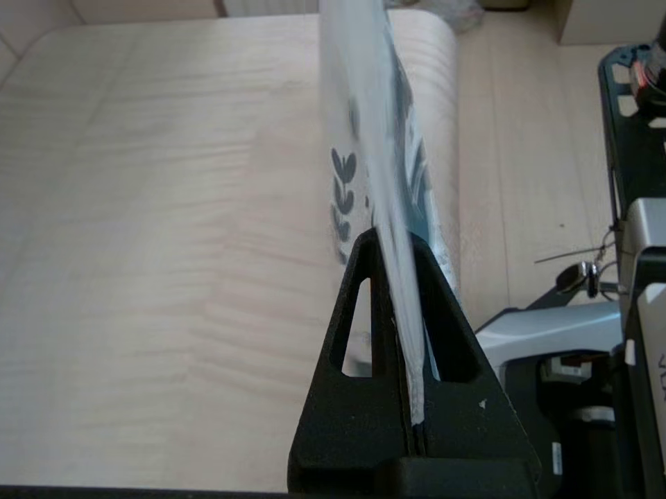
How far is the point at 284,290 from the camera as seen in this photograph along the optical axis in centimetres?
23.8

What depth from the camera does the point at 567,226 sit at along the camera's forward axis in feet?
3.425

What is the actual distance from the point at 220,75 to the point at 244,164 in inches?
3.59

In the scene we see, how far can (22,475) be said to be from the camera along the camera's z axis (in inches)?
8.17

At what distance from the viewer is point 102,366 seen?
23.1 cm

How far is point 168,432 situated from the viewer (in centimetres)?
20.8

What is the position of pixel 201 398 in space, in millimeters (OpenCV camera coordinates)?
(-61, 70, 214)

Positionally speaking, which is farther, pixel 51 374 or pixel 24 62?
pixel 24 62

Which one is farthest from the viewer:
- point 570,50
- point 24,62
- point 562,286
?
point 570,50

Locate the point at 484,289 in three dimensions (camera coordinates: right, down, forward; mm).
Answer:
(338, 89, 994)

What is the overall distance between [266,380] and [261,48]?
9.84 inches

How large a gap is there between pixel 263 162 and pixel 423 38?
0.153 m

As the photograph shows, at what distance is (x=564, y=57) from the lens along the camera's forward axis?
1343 millimetres

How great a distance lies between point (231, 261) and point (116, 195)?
96 millimetres

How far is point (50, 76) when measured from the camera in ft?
1.183

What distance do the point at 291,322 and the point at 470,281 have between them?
85.4 centimetres

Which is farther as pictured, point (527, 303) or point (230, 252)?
point (527, 303)

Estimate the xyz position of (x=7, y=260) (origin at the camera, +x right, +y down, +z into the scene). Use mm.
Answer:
(-191, 7, 273)

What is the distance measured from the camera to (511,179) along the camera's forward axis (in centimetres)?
113.5

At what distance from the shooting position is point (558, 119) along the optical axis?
1.221 metres

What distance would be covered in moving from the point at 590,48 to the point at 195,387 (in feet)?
5.149

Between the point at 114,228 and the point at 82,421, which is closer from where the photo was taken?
the point at 82,421

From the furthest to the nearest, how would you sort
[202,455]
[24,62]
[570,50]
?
[570,50], [24,62], [202,455]
